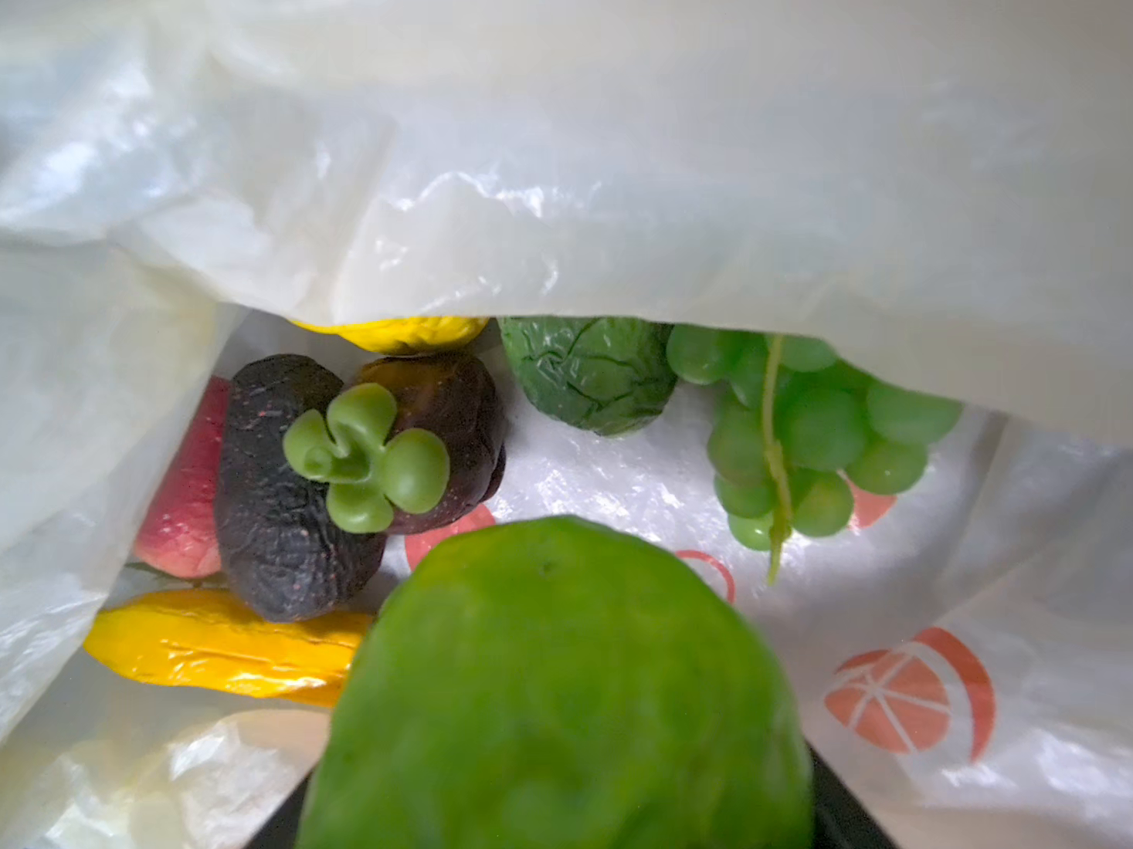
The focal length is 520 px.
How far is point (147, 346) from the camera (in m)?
0.088
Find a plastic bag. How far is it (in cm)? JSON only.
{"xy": [961, 187], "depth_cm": 5.3}
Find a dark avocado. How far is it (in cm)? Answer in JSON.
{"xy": [297, 564], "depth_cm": 16.4}
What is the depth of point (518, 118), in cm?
5.9
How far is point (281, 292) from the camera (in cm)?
7.8
